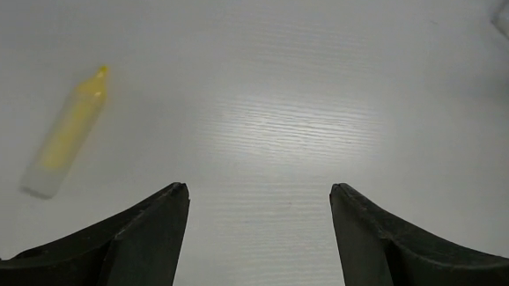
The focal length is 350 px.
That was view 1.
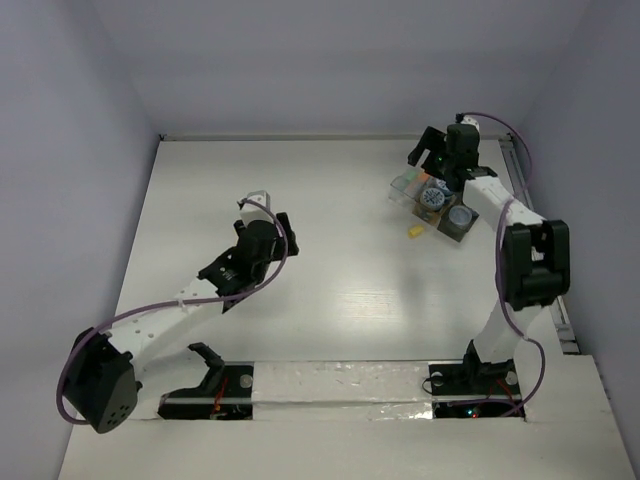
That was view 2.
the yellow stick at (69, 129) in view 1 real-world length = 107 millimetres
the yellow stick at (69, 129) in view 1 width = 25 millimetres
